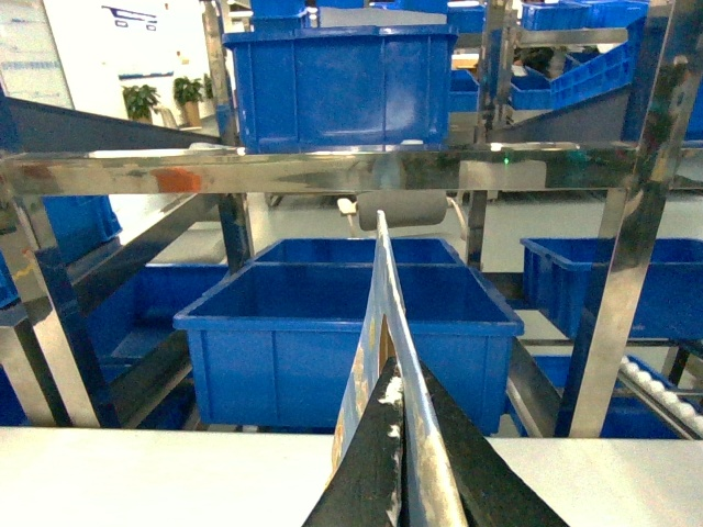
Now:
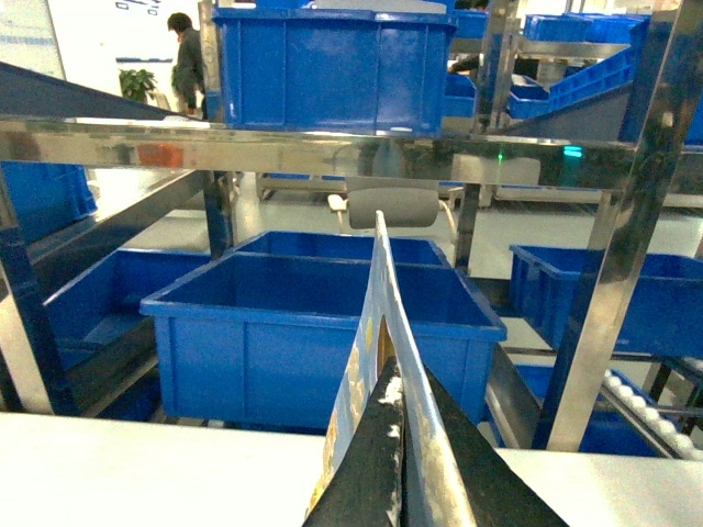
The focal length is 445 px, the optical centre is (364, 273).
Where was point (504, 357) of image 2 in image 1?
[522, 350]
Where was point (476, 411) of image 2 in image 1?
[498, 404]
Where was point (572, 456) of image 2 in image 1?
[593, 442]
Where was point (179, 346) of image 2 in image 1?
[212, 357]
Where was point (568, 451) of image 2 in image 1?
[589, 438]
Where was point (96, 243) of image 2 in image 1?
[127, 261]
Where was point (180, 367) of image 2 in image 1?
[214, 376]
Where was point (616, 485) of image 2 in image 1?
[638, 468]
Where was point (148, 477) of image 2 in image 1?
[194, 481]
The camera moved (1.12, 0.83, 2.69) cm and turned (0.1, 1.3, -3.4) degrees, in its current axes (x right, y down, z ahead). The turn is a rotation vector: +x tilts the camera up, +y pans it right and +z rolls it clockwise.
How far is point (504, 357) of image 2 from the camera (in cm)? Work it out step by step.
Same point in image 1: (522, 350)
Lens distortion: small
With the camera's turn undone = (522, 350) rotated by (-0.1, -1.3, 3.4) degrees = (506, 359)
Shift in x = 506 - 504 = 2 px, too small to triangulate
Estimated depth ≈ 75.9 cm
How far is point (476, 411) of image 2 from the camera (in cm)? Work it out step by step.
Same point in image 1: (498, 404)
Lens distortion: small
With the camera's turn undone = (498, 404) rotated by (-0.1, -1.3, 3.4) degrees = (479, 411)
Shift in x = 479 - 476 = 3 px, too small to triangulate
Estimated depth ≈ 59.1 cm
